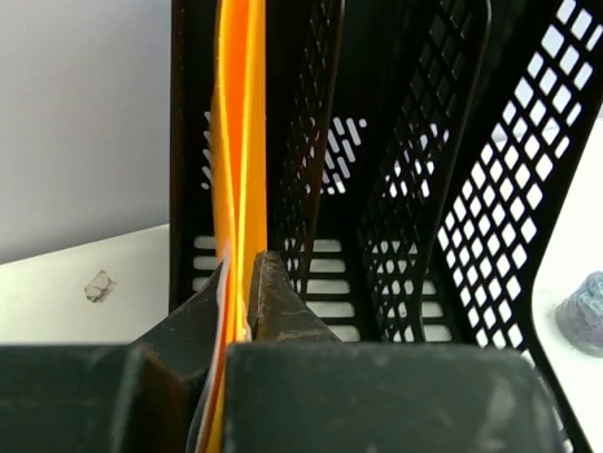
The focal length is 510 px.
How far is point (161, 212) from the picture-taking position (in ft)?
1.568

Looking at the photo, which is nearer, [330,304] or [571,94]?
[571,94]

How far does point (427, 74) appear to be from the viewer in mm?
333

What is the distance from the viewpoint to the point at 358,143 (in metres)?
0.412

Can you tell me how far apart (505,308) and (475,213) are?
8.2 centimetres

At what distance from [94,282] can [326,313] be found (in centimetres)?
19.9

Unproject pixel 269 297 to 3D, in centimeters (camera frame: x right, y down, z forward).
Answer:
(-0.7, 1.4, 10.4)

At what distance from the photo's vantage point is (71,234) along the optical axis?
44.4 cm

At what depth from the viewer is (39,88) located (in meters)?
0.333

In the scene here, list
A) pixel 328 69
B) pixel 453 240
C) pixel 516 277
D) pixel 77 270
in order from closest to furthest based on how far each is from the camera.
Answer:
pixel 328 69
pixel 516 277
pixel 77 270
pixel 453 240

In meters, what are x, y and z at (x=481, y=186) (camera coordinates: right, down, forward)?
(0.144, -0.033, 0.415)

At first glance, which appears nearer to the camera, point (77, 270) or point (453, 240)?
point (77, 270)

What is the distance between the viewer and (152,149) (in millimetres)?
423

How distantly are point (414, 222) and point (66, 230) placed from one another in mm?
295

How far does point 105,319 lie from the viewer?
40.4cm

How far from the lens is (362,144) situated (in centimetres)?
41.0

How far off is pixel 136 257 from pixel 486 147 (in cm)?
31.3

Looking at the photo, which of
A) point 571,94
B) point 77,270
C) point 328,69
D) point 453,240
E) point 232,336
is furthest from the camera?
point 453,240

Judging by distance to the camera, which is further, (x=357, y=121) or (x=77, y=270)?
(x=77, y=270)

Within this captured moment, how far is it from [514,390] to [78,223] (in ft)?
1.497

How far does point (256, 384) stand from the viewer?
0.109 ft

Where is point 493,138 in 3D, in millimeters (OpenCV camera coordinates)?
(151, -70, 406)

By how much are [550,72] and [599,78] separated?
0.053 metres
